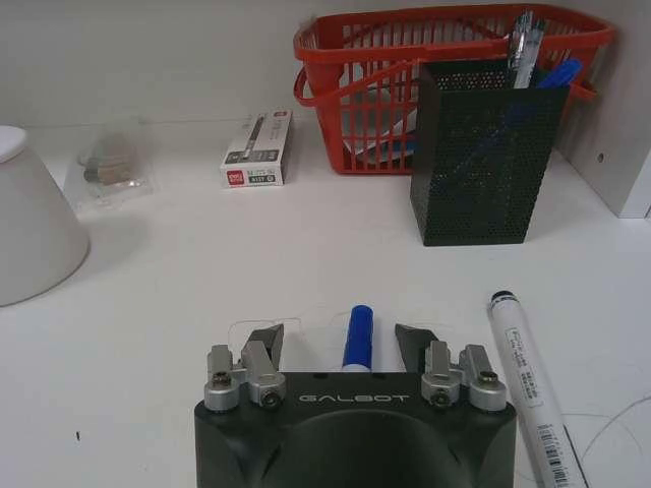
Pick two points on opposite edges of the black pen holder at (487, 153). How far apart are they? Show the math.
Actual size ≈ 12.8 cm
Opposite edges: (481, 243), (495, 60)
Size in pixels = √((495 - 481)² + (243 - 60)²) = 184 px
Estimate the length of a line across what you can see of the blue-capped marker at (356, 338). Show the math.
Actual size ≈ 1.3 cm
Opposite edges: (347, 338), (371, 339)
Size in pixels = √((371 - 347)² + (339 - 338)²) = 24 px
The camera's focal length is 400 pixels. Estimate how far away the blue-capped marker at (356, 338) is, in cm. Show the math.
Distance from the camera = focal length · actual size / size in pixels = 400 · 1.3 / 24 = 21.7 cm
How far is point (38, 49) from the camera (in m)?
0.49
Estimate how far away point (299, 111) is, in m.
0.51
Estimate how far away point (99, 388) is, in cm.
21.3
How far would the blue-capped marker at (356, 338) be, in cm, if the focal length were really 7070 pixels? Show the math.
Distance from the camera = focal length · actual size / size in pixels = 7070 · 1.3 / 24 = 383.0 cm
